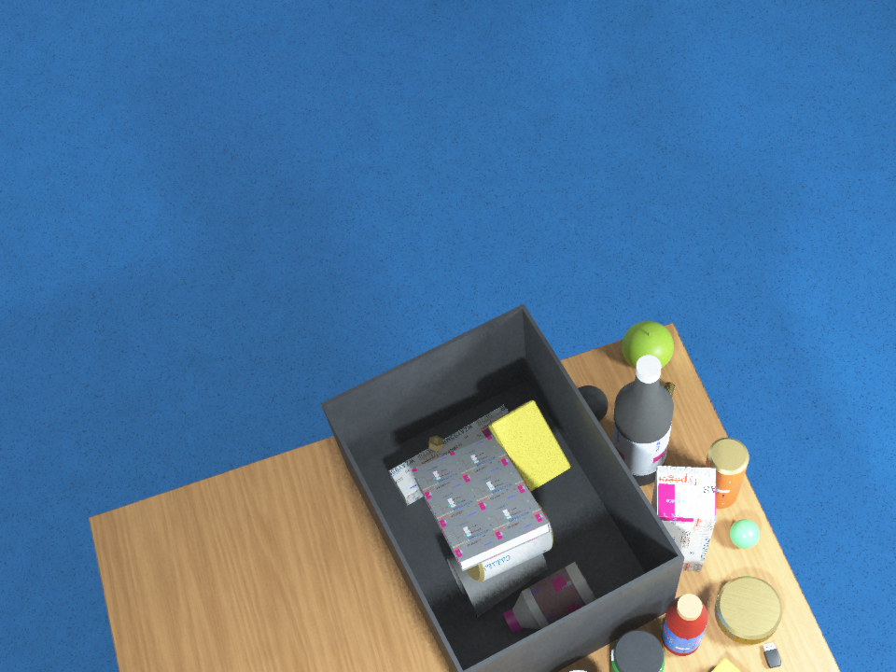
<question>The sponge at pixel (529,444) — depth? No need to be exact.</question>
<answer>around 1.7 m</answer>
<question>Does the gap between the lens and the plug at pixel (772,655) exceed 0.84 m? True or false?</question>
<answer>true</answer>
<question>I'm wondering how far the sponge at pixel (529,444) is from the bottle at pixel (550,599). No need to be exact.</question>
<answer>around 0.2 m</answer>
<question>Tell me the distance between the camera and the can at pixel (748,609). No need to be exact.</question>
<answer>around 1.7 m</answer>
<question>which is deeper the bottle at pixel (550,599) or point (475,314)</question>
<answer>point (475,314)</answer>
